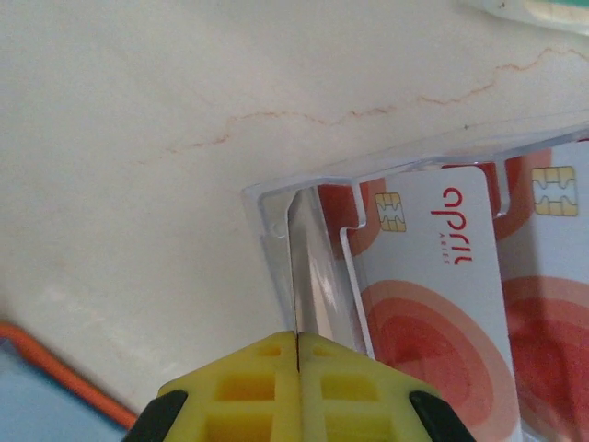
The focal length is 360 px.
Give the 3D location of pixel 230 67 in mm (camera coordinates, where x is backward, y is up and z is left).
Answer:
(-132, 56, 23)

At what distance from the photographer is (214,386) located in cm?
6.6

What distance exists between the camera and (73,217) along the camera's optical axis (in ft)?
0.44

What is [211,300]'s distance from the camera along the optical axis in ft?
0.48

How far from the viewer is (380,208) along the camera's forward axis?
0.09 meters

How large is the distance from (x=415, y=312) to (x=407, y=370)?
0.02 m

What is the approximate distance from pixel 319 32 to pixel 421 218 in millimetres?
88

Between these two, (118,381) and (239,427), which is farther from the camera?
(118,381)

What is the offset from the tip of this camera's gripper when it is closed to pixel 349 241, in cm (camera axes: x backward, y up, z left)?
(-0.9, 2.8, -1.5)

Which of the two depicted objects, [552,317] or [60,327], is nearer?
[552,317]

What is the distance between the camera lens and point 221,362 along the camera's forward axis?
7.5cm

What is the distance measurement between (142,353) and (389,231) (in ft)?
0.38

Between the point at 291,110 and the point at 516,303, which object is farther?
the point at 291,110

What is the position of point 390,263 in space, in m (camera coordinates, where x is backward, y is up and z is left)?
(-0.093, -0.011, -0.025)

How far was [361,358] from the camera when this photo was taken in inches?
2.98

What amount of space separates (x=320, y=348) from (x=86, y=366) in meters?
0.12

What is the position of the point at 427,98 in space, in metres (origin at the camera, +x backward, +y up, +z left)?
(-0.143, 0.049, -0.054)

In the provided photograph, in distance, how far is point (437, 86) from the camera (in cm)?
14.3

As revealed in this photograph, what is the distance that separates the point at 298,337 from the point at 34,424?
134 millimetres

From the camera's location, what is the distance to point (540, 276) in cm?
7.5

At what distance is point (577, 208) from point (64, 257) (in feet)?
0.52

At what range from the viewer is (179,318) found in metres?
0.15

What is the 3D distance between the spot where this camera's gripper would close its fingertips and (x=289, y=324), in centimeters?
5.8

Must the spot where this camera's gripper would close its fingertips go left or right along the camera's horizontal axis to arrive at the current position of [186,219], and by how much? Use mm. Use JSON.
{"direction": "left", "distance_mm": 43}

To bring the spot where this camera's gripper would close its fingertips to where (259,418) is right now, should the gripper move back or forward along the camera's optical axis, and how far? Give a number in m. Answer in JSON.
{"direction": "back", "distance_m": 0.035}

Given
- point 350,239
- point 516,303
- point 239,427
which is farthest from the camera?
point 350,239

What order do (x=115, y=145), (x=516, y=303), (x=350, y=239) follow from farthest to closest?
(x=115, y=145) > (x=350, y=239) > (x=516, y=303)
